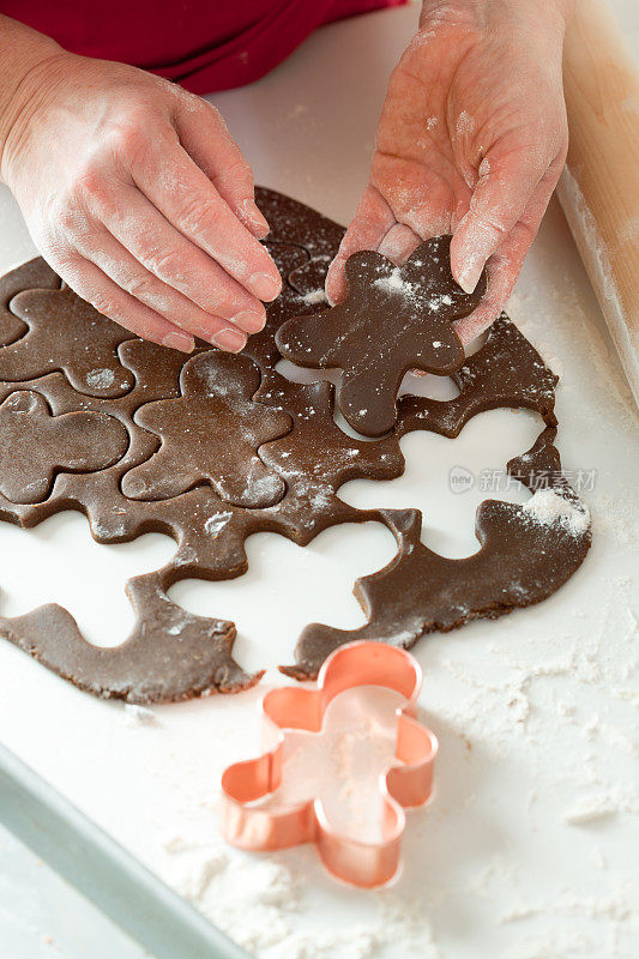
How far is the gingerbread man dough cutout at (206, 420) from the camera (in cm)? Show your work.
Edge pixels: (134, 421), (291, 421)
Actual span parallel to the image plane ≈ 7.2 cm
Span in pixels = 291 - 134 = 157 px
Focal length ≈ 1930 px
Distance = focal length * actual span / span in pixels = 1930 * 7.2 / 157 = 88.5 cm
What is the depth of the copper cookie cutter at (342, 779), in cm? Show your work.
Edge pixels: (360, 641), (360, 888)
Actual span parallel to the image plane ≈ 9.8 cm
Span in pixels = 888 - 641 = 247 px
Distance = focal length * actual span / span in pixels = 1930 * 9.8 / 247 = 76.6 cm
